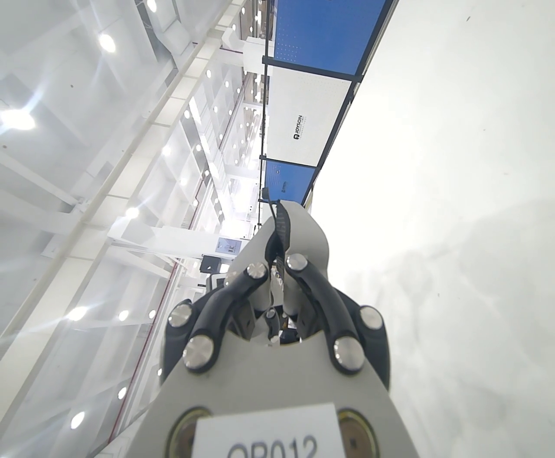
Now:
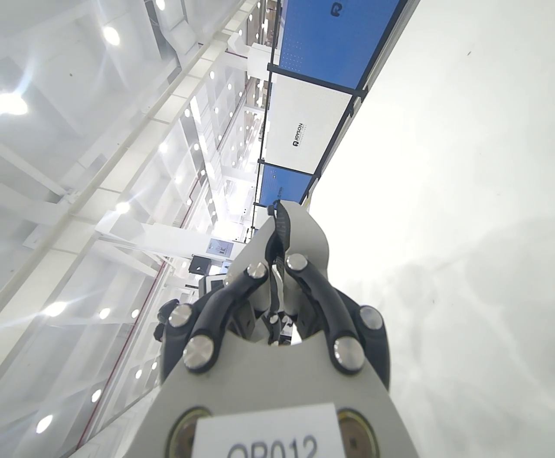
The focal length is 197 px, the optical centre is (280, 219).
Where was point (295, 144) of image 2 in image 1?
[295, 137]
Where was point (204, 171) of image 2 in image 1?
[207, 172]
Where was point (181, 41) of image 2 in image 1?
[175, 42]
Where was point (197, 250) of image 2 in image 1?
[206, 250]
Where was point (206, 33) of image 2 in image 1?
[200, 31]
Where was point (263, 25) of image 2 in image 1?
[257, 17]
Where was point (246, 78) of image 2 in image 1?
[243, 73]
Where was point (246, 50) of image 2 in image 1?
[241, 45]
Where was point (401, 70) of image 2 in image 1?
[394, 50]
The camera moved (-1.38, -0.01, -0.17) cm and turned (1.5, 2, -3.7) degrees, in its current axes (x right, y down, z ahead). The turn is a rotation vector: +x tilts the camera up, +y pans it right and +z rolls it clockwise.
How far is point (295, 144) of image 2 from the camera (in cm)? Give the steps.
In image 1: (295, 137)
Lens distortion: small
With the camera's turn undone = (295, 137) rotated by (-1.5, -2, 3.7) degrees = (293, 144)
Shift in x = 293 − 295 = -2 px, too small to triangulate
Estimated depth ≈ 291.4 cm
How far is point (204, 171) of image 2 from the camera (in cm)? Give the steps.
In image 1: (207, 172)
Lens distortion: small
With the camera's turn undone = (207, 172) rotated by (-1.5, -2, 3.7) degrees = (203, 172)
Shift in x = 203 − 204 = -1 px, too small to triangulate
Estimated depth ≈ 603.6 cm
